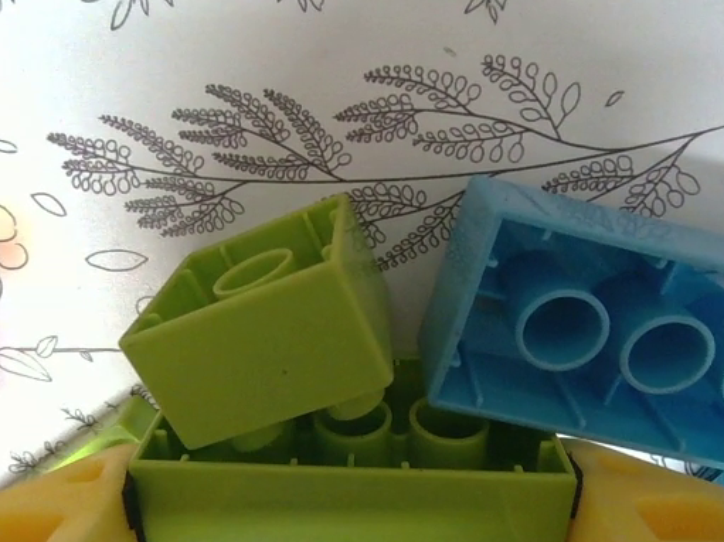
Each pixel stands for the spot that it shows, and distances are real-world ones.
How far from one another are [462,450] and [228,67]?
0.070 meters

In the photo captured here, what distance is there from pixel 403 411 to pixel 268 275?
0.124 ft

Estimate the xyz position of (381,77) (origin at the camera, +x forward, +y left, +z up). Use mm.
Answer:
(87, -3, 31)

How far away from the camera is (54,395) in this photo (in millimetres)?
111

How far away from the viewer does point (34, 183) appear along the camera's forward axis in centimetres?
9.4

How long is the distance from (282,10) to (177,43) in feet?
0.057

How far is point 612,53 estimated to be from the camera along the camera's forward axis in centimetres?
8.5

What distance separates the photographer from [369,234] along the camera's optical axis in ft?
0.318

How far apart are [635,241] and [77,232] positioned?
0.092m

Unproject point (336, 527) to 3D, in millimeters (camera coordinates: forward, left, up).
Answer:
(81, 4, -38)

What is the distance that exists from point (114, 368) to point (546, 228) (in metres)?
0.085

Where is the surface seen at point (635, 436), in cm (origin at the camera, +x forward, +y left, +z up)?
(8.6, -4.2, -2.5)

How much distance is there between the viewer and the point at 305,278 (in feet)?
0.227

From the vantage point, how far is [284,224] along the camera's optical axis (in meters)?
0.090

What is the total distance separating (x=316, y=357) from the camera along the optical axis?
73 millimetres

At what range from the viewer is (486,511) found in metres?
0.080

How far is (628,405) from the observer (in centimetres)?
8.9

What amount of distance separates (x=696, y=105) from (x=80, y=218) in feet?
0.344
